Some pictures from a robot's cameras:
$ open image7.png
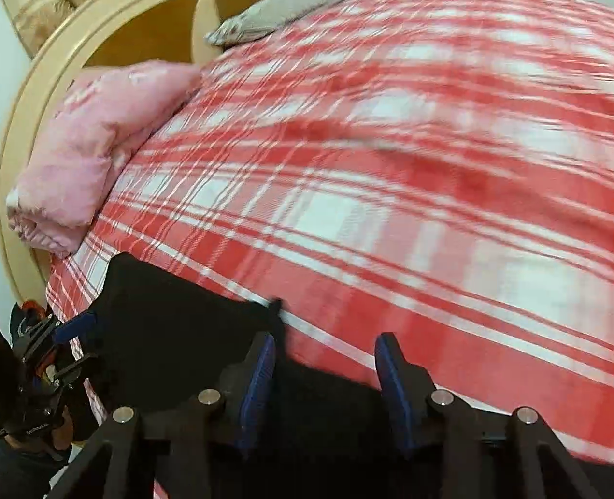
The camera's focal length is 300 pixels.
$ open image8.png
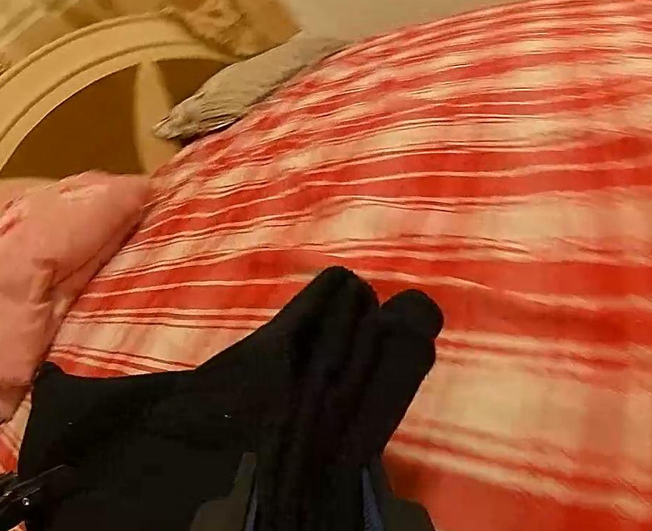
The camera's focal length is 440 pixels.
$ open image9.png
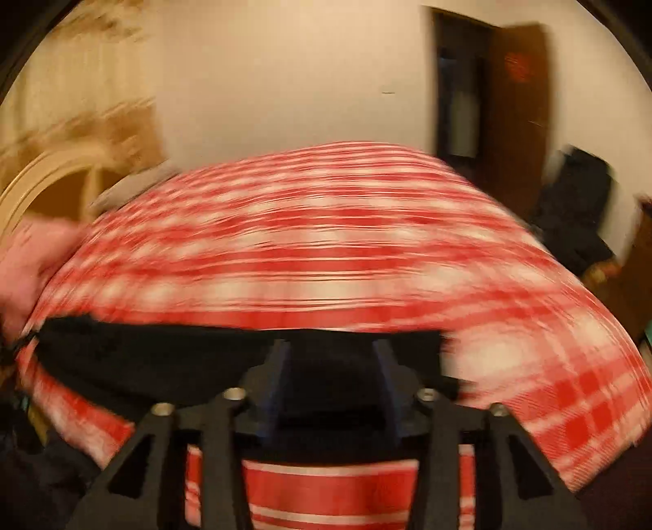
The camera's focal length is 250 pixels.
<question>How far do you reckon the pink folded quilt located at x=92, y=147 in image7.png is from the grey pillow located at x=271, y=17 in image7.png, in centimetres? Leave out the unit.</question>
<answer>79.1</answer>
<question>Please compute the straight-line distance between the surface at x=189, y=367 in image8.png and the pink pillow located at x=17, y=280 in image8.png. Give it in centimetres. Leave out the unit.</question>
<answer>43.8</answer>
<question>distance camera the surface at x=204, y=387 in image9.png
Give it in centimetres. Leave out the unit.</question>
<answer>23.6</answer>
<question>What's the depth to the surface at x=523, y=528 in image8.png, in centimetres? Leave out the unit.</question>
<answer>15.7</answer>
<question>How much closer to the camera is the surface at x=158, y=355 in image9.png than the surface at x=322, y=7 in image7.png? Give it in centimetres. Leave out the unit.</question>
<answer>60.2</answer>
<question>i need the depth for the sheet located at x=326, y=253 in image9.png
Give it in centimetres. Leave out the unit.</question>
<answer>44.5</answer>
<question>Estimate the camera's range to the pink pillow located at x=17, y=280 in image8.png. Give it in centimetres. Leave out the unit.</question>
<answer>58.7</answer>
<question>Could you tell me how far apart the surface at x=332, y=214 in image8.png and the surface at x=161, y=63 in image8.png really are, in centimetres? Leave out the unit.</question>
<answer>114.6</answer>
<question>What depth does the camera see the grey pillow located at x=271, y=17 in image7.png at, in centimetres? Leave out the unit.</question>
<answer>82.5</answer>
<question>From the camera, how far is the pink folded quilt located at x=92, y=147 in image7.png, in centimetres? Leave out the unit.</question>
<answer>45.2</answer>
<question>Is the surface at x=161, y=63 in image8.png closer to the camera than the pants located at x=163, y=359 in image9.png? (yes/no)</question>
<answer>No</answer>
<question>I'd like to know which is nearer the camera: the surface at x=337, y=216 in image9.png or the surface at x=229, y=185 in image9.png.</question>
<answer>surface at x=337, y=216 in image9.png</answer>
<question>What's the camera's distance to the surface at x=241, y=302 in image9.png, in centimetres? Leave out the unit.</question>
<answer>35.9</answer>
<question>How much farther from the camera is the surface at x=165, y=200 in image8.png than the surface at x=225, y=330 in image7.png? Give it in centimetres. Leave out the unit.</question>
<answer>68.7</answer>
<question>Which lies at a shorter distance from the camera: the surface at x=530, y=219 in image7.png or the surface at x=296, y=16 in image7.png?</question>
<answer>surface at x=530, y=219 in image7.png</answer>
